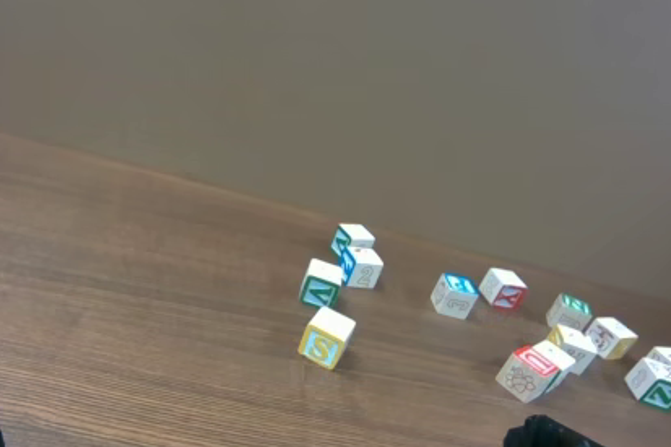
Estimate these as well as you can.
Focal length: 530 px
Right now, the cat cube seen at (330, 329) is 296 millimetres from the gripper tips.
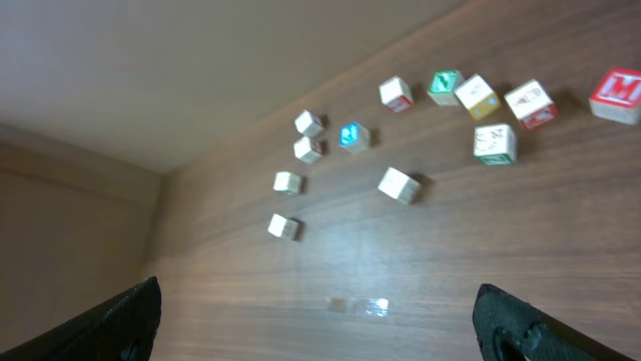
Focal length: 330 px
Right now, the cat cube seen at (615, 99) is 310 millimetres from the gripper tips.
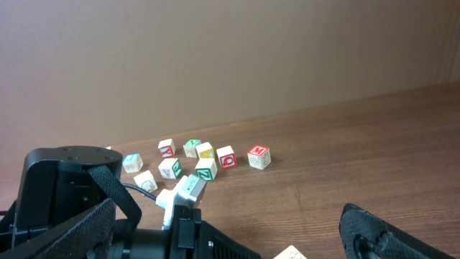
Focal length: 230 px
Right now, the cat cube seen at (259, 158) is 330 millimetres from the gripper tips.
